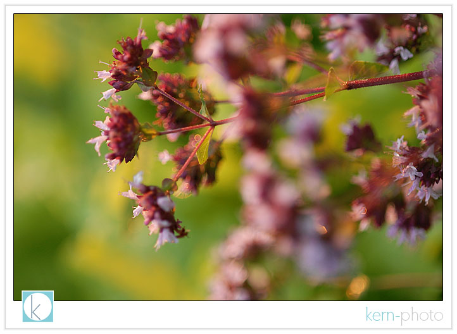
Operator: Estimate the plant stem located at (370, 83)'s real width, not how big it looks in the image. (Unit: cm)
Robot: 0.2 centimetres
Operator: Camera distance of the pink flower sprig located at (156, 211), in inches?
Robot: 6.1 inches
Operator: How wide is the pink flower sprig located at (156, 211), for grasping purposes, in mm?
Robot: 11 millimetres
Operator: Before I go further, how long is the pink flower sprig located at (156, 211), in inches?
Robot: 0.8 inches
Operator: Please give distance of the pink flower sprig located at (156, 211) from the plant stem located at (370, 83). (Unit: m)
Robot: 0.062 metres
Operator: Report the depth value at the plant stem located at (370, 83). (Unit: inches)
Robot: 6.2 inches
